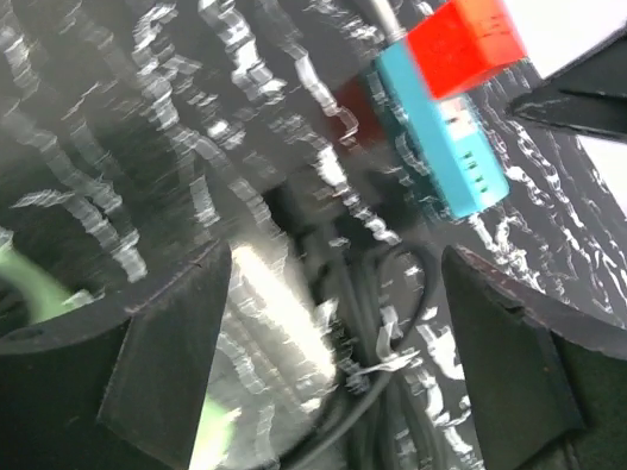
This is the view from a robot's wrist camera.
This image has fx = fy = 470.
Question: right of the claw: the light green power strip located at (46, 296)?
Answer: Nope.

